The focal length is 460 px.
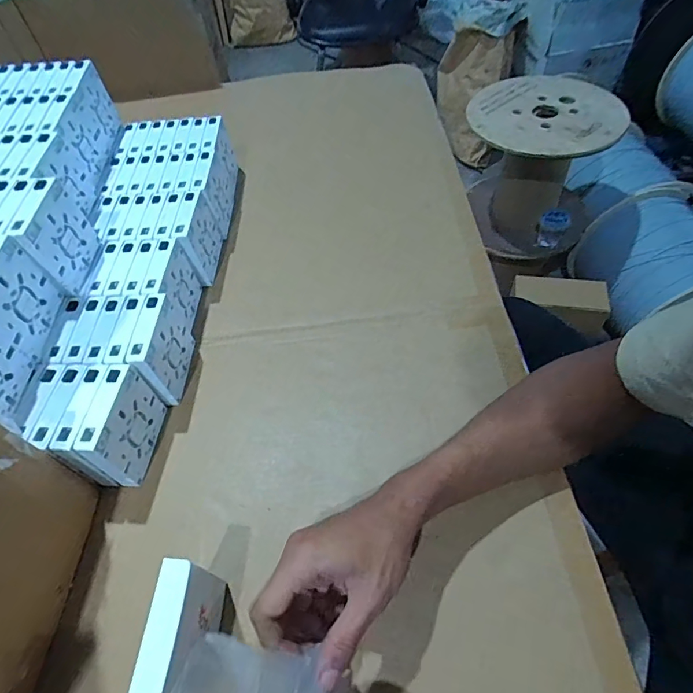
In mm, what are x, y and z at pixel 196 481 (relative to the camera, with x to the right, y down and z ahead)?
(-142, 128, 437)

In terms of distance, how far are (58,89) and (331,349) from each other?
47.1 centimetres

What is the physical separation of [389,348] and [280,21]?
2515 mm

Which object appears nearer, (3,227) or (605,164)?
(3,227)

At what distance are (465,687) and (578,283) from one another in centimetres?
99.4

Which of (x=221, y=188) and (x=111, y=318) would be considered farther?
(x=221, y=188)

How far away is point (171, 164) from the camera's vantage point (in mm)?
613

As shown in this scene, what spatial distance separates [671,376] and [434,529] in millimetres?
224

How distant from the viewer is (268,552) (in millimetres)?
403

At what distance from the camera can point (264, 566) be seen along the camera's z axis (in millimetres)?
396

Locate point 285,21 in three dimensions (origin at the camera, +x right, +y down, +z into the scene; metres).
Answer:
(-0.307, -1.638, 2.325)

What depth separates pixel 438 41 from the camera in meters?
2.287

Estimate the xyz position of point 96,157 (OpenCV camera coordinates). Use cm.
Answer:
(-32.7, -24.7, 60.3)

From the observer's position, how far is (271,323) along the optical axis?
0.558m

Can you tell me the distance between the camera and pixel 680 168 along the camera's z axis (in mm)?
1718

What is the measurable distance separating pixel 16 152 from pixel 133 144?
0.174 meters

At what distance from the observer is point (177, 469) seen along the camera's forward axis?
0.446 meters

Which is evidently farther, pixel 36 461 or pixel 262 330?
pixel 262 330

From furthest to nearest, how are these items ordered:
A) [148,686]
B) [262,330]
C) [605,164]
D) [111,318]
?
1. [605,164]
2. [262,330]
3. [111,318]
4. [148,686]

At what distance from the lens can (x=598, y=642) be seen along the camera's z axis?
1.096 ft

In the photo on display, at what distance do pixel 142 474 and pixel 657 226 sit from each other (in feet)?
4.181

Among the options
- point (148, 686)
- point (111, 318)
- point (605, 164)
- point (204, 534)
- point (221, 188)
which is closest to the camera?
point (148, 686)

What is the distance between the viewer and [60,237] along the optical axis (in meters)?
0.467
